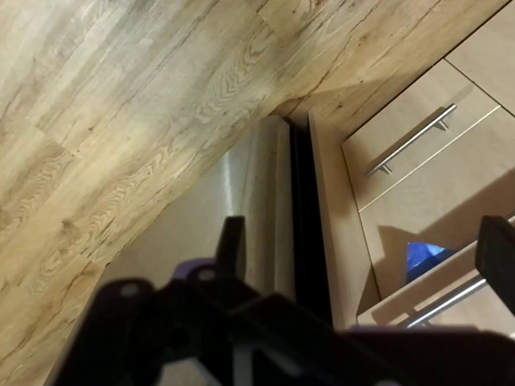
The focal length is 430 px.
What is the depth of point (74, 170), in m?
1.185
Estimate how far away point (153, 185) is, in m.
1.208
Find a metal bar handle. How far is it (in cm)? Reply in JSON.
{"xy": [436, 123], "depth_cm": 76.2}
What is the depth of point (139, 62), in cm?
103.6
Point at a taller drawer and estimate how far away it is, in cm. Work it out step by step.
Location: (428, 93)
Edges: (350, 175), (471, 82)
Size in pixels = √((471 − 350)² + (175 − 82)²) = 153 px
True size ≈ 28.8 cm
Depth = focal length × true size ÷ size in pixels = 430 × 28.8 ÷ 153 = 80.9 cm
